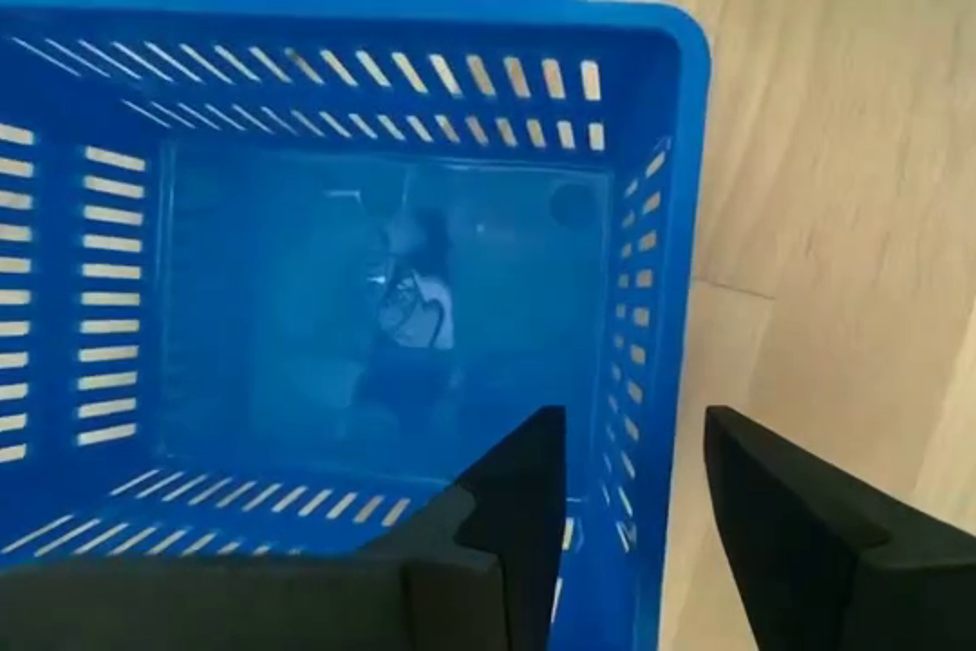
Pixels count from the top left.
- Relative to where the hand is now, is the blue basket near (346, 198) left or right?
- left
- At what distance from the camera does the blue basket appear?
- 6.5 inches
- For the gripper to line up with the blue basket, what vertical move in the gripper's own frame is needed?
- up: 1.3 inches
